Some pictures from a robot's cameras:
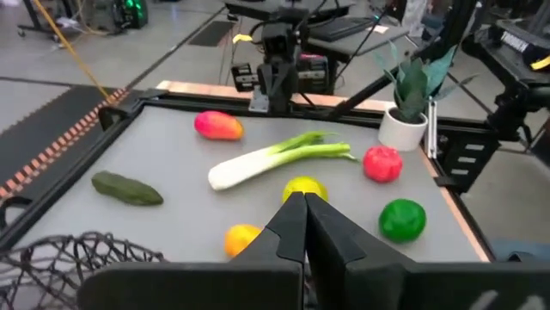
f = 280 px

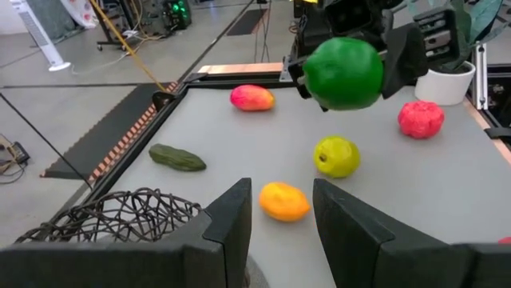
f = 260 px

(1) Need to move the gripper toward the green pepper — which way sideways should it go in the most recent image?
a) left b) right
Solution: b
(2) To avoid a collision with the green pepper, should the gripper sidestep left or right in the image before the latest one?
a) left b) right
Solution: a
